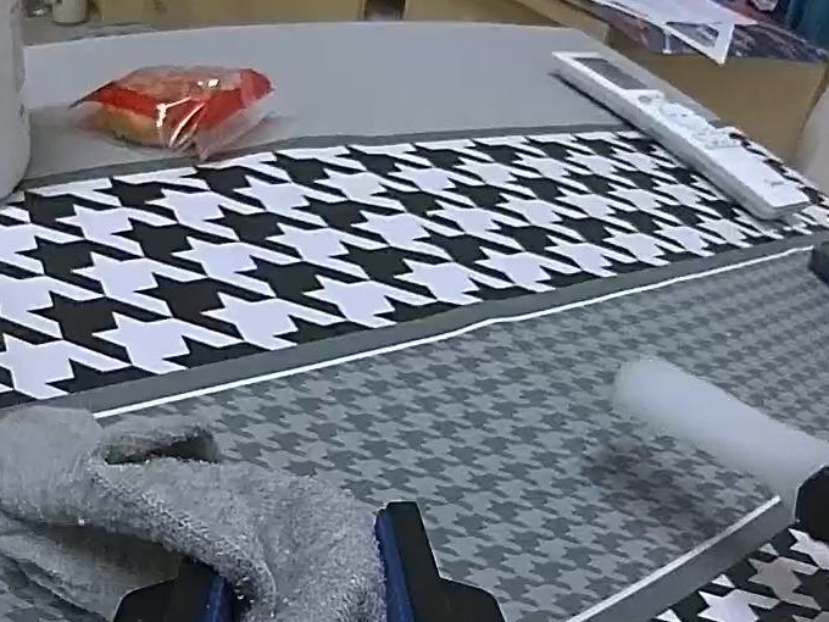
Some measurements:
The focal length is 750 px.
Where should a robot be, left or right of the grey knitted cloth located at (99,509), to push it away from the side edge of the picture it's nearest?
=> Left
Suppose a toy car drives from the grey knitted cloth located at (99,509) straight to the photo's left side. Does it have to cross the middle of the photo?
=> No
